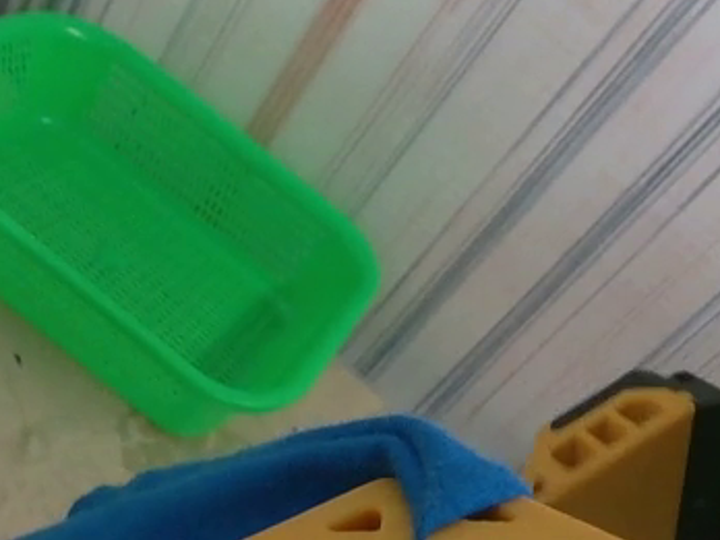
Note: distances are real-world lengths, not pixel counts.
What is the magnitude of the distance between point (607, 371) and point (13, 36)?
0.586m

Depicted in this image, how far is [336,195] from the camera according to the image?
76.5 cm

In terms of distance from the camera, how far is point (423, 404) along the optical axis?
820mm

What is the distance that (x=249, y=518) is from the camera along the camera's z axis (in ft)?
0.342

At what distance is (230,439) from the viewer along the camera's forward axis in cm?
62.6

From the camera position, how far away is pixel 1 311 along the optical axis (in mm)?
592

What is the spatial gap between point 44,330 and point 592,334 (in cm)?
45.4

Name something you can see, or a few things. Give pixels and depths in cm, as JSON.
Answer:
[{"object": "basket", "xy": [110, 224], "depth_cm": 70.5}, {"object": "t-shirt", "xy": [450, 476], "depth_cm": 8.2}]

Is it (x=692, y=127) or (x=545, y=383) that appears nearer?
(x=692, y=127)

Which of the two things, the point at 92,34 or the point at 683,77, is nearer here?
the point at 683,77

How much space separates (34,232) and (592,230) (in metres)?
0.459

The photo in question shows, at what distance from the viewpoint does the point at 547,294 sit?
0.724 meters

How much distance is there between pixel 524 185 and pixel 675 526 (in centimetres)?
49.5

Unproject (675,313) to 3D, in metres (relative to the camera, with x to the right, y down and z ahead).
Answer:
(0.273, 0.038, 0.685)

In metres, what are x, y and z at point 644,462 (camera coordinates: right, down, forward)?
(0.074, 0.050, 0.208)

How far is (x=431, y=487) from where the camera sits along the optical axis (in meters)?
0.081

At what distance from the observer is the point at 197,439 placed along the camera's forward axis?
610 millimetres

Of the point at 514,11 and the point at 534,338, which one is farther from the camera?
the point at 534,338
